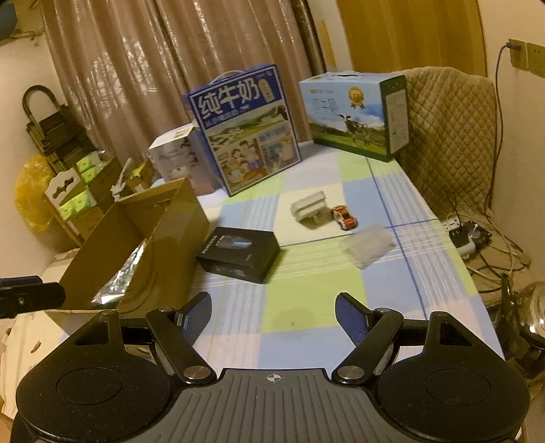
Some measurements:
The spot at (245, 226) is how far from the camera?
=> 21.8 inches
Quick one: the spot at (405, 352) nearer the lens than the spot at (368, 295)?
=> Yes
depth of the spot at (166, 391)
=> 1.8 inches
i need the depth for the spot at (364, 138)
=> 23.9 inches
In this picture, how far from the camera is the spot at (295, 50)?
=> 49.4 inches
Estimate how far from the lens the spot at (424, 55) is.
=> 23.0 inches
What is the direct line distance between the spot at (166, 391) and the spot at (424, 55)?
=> 36.0 inches
